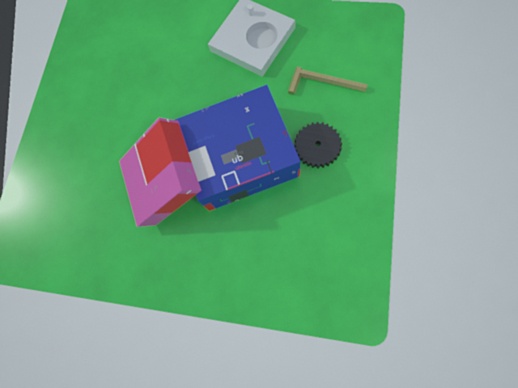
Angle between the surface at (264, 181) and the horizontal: 90 degrees
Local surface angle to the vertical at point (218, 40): 90 degrees
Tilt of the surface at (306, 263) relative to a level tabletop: 0 degrees
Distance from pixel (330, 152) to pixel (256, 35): 18.1 cm
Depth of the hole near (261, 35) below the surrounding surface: 1.1 cm
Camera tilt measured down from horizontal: 74 degrees
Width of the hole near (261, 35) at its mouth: 3.8 cm
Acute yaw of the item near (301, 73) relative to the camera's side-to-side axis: 19 degrees
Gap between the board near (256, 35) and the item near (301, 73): 3.1 cm
